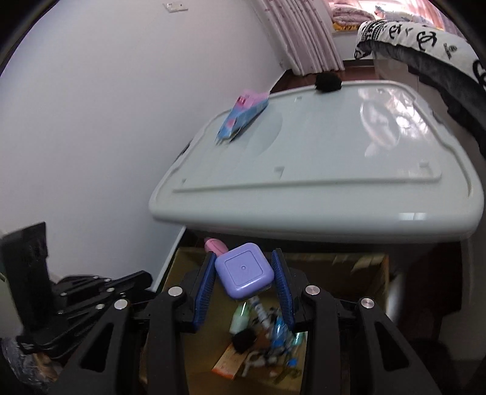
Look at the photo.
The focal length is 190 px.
Set the gripper width for the lilac square box: how wide is it? Round it. Don't use digits.
three centimetres

Let me know the depth of the bin lid. Round it. Don't use digits.
twenty-four centimetres

farther from camera: the pink-blue wrapper or the lilac square box?
the pink-blue wrapper

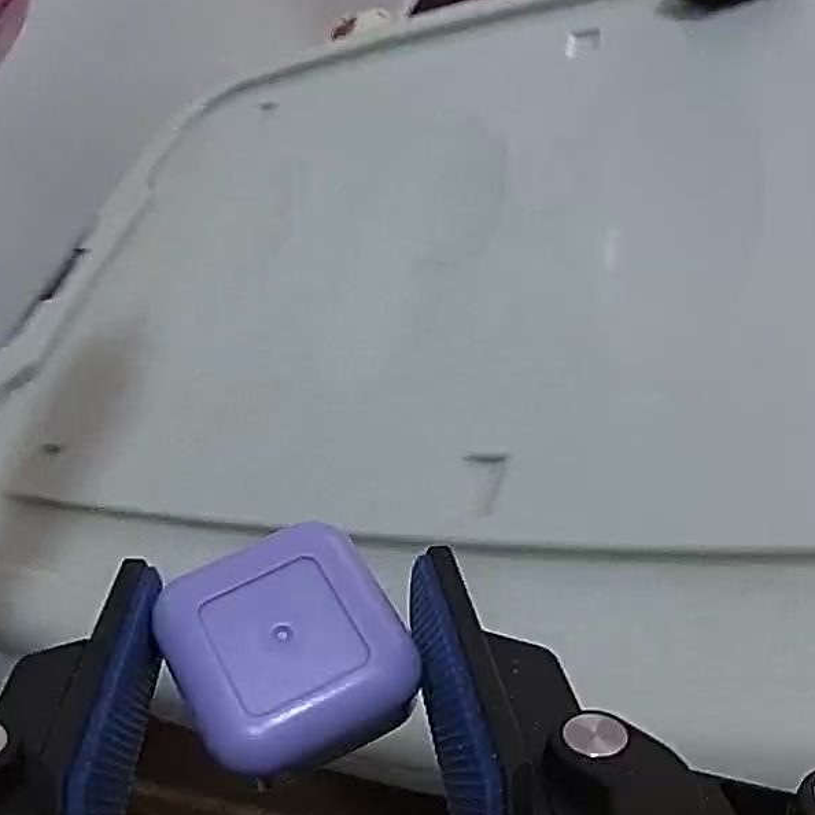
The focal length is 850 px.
Set the gripper width for the small square purple case: how wide is it? Round it. Don't use digits.
three centimetres

Let me know the depth of the lid. Round it. Don't use digits.
twenty-eight centimetres

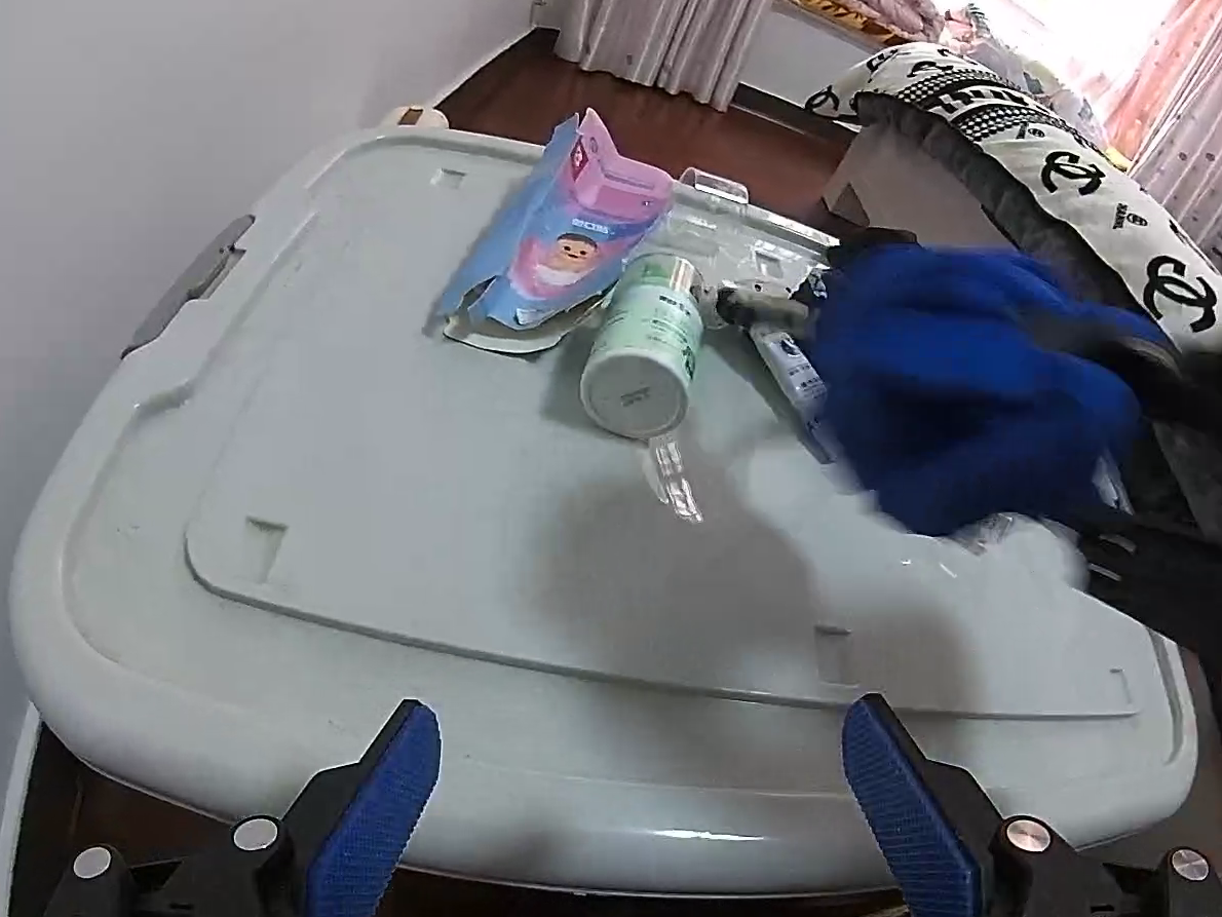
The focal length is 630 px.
Set the gripper width for the white-green bottle: how wide is it? Round it. Don't use digits.
five centimetres

Let me know the depth of the white-green bottle. Round it. Don't use digits.
twenty-five centimetres

